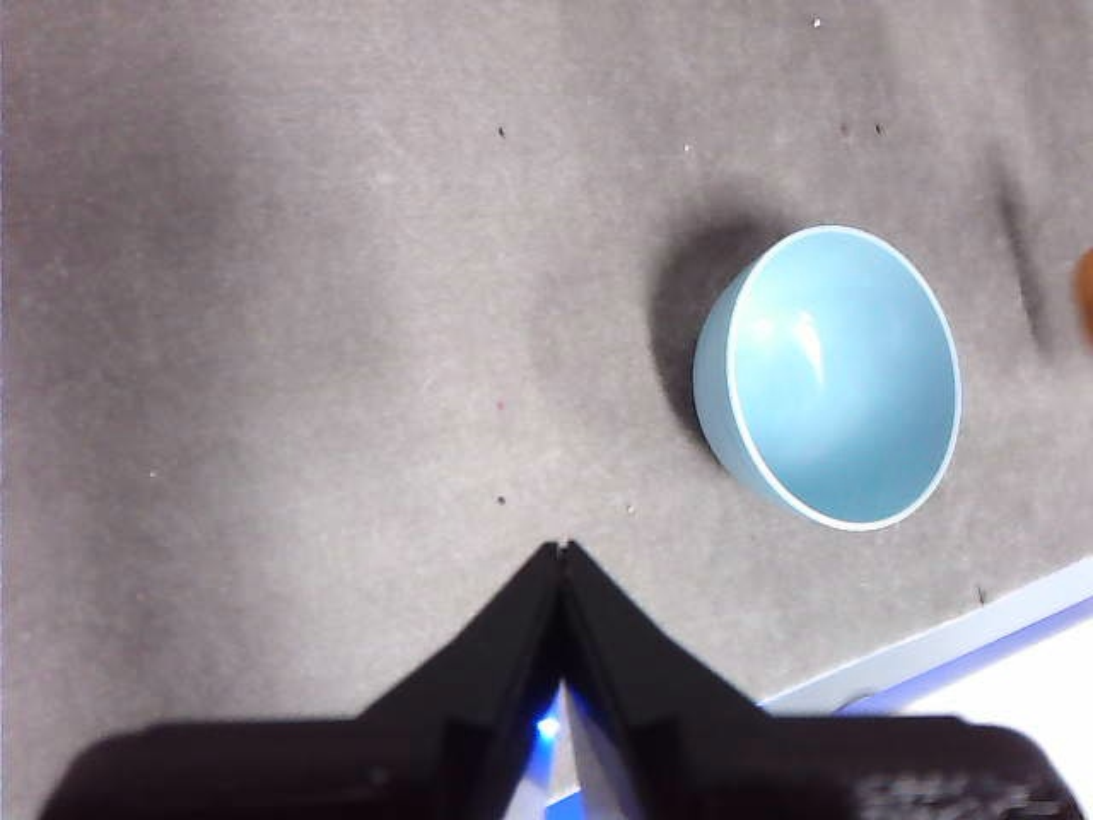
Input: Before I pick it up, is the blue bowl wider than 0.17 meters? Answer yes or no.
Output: No.
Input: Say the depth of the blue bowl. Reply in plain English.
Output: The distance between the camera and the blue bowl comes out to 0.37 meters.
